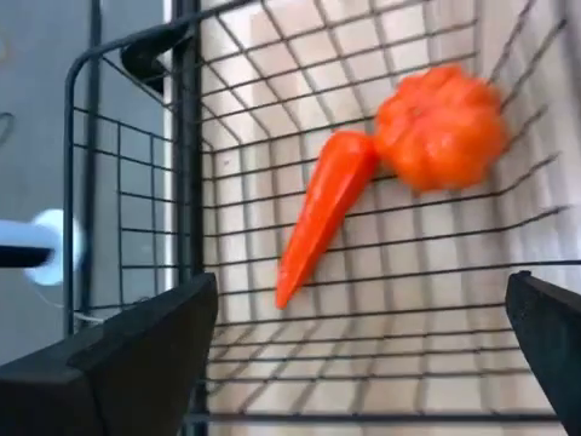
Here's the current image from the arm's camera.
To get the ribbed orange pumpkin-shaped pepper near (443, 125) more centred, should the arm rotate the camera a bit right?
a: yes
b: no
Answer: a
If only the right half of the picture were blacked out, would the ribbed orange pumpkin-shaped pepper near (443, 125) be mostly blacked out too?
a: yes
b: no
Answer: a
